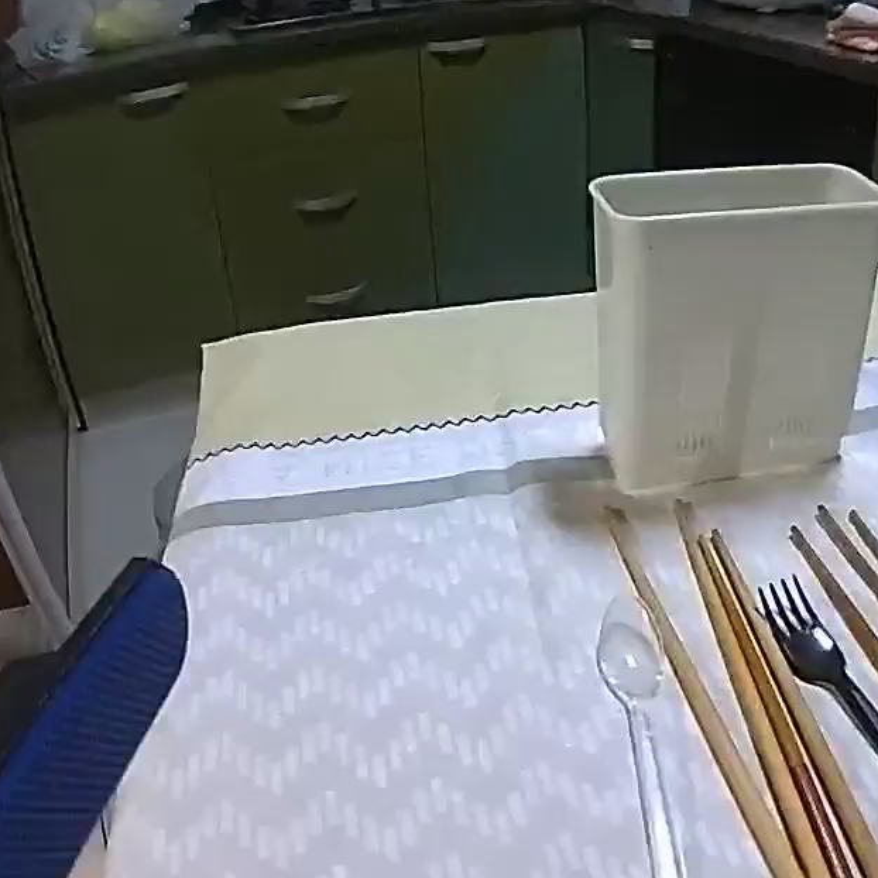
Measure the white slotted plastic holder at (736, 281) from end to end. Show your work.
True span ≈ 16.4 cm
Endpoints: (739, 169), (753, 473)
Span in the image = √((753 - 739)² + (473 - 169)²) = 304 px
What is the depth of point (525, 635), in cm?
37.0
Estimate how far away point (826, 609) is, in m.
0.374
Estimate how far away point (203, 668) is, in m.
0.349
